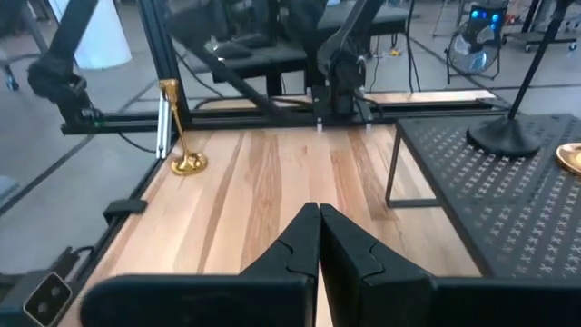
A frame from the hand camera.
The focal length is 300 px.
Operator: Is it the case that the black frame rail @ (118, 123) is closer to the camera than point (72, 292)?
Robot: Nope.
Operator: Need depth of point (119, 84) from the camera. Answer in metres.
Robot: Around 3.449 metres.
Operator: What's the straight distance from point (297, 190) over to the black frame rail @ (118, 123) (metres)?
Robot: Around 0.492 metres, point to point.
